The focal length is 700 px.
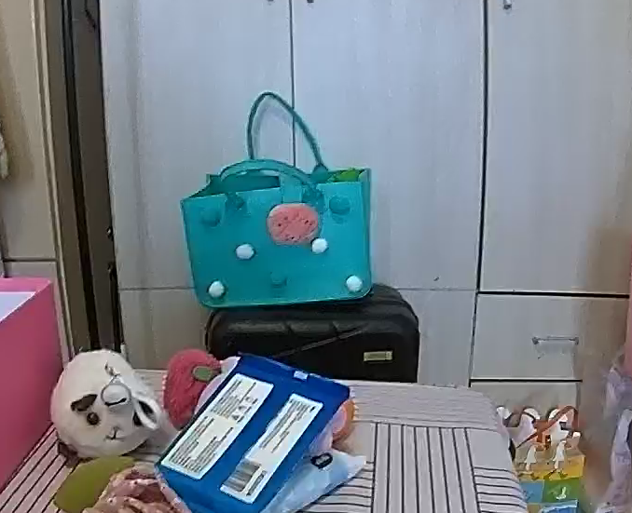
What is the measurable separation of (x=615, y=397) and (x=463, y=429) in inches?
32.99

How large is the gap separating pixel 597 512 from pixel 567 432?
17.1 centimetres

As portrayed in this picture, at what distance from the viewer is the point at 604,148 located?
1.203m

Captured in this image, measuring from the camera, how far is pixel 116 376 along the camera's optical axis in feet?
1.467

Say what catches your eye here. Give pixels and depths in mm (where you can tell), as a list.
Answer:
- black suitcase [316, 331]: 1071 mm
- blue wipes pack [251, 438]: 401 mm
- white plush animal [102, 411]: 429 mm
- teal bag [279, 234]: 1058 mm
- red plush strawberry [192, 378]

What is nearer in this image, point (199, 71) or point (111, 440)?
point (111, 440)

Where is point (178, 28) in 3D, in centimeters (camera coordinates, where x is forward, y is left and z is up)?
(116.5, 23.2, 40.8)

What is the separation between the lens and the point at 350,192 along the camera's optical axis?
1063mm

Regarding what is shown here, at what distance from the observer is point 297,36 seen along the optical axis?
116.7 centimetres

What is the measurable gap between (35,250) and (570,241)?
1069mm

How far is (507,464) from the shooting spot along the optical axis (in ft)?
1.514

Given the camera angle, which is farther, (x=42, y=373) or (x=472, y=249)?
(x=472, y=249)

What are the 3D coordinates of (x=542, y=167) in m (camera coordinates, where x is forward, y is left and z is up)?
(1.215, -0.408, 0.172)

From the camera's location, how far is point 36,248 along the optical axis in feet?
4.524

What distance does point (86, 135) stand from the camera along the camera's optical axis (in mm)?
1405

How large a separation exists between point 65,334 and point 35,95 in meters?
0.520

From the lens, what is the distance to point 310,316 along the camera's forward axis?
1096 mm

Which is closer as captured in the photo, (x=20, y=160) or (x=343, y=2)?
(x=343, y=2)
